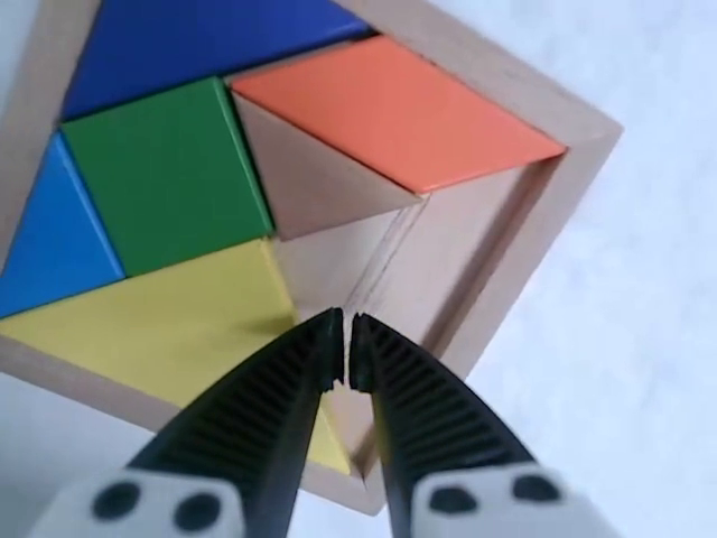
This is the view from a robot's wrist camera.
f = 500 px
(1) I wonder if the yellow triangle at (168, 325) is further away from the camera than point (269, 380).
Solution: yep
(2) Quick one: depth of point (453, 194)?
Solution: Point (453, 194) sits about 127 millimeters away.
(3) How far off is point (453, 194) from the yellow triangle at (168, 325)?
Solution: Close to 78 millimeters.
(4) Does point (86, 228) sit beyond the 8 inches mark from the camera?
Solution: nope
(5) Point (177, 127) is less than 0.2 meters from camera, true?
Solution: yep
